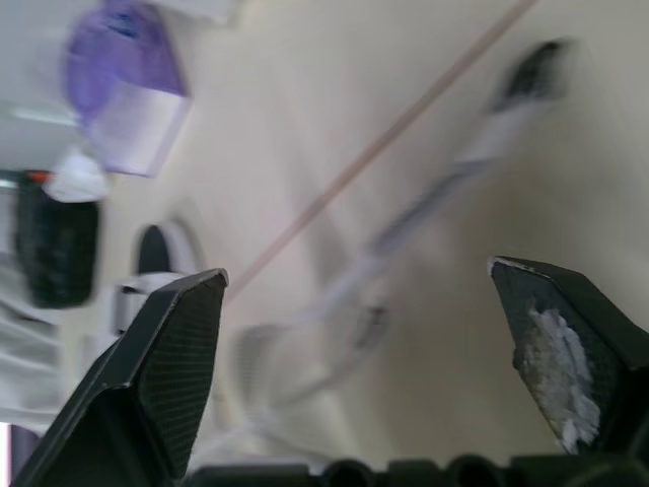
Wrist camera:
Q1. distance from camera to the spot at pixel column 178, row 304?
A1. 73 millimetres.

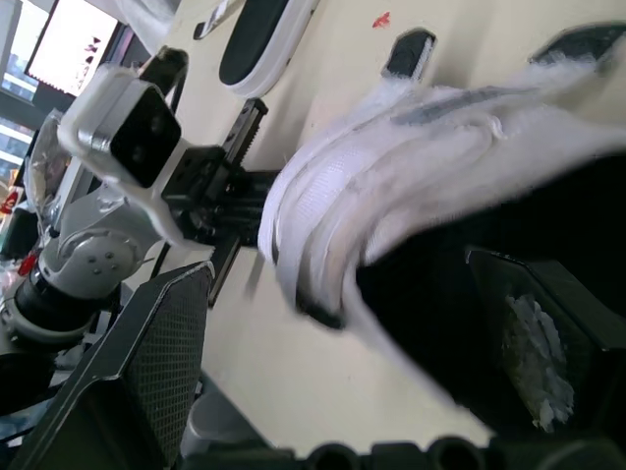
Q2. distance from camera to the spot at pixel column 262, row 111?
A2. 233 millimetres.

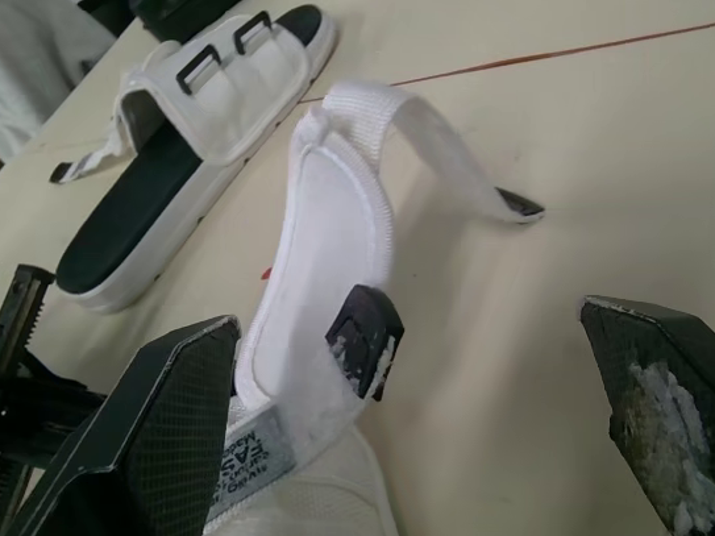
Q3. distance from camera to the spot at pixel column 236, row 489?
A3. 117 millimetres.

